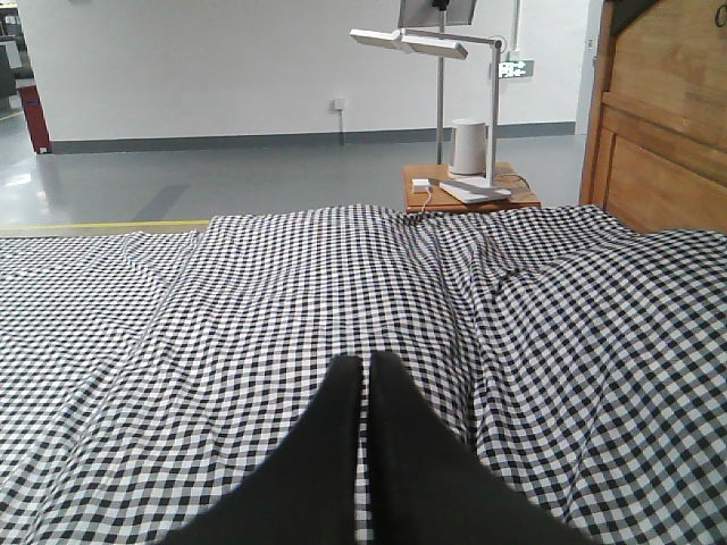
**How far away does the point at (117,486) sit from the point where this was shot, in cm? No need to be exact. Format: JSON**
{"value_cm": 60}

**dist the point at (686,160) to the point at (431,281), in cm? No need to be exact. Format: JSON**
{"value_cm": 53}

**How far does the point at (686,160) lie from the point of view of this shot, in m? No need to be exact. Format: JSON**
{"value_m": 1.07}

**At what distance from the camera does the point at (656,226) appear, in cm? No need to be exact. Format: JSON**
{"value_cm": 119}

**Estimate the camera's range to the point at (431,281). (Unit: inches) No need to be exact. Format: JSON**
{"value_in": 41}

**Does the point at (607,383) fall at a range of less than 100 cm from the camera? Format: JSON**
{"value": true}

